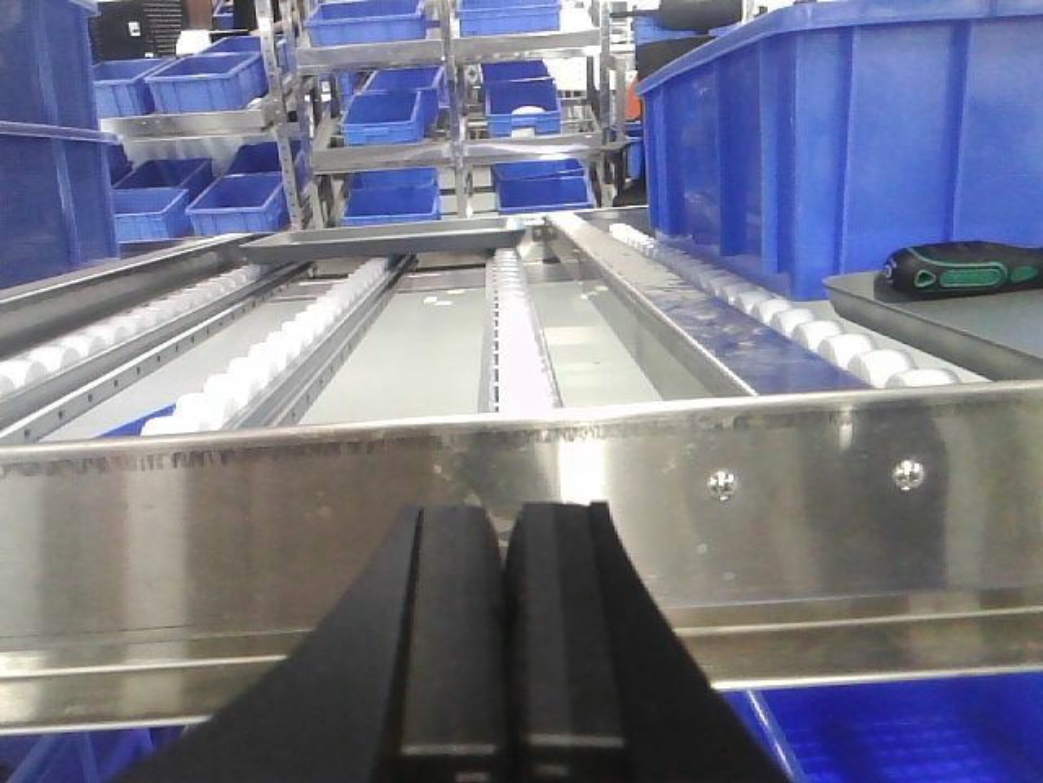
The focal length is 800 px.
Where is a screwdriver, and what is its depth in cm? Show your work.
Pixel: (947, 268)
Endpoints: (960, 241), (964, 295)
Span in pixels = sqrt((964 - 960)**2 + (295 - 241)**2) = 54 px
Actual span ~ 3.1 cm
Distance from the camera = focal length * actual span / span in pixels = 800 * 3.1 / 54 = 45.9 cm
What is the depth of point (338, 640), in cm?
8.3
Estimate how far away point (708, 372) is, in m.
0.33
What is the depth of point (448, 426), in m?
0.24
